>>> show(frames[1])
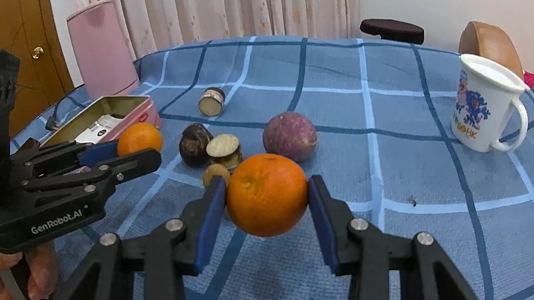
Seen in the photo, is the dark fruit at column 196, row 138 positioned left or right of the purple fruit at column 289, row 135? left
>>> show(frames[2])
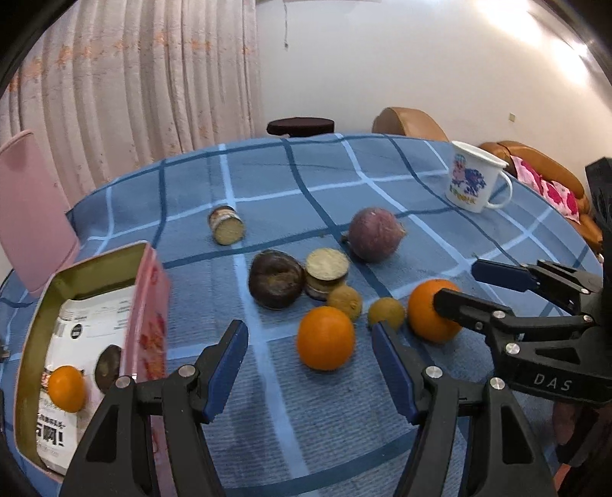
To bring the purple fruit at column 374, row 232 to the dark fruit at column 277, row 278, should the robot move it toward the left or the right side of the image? left
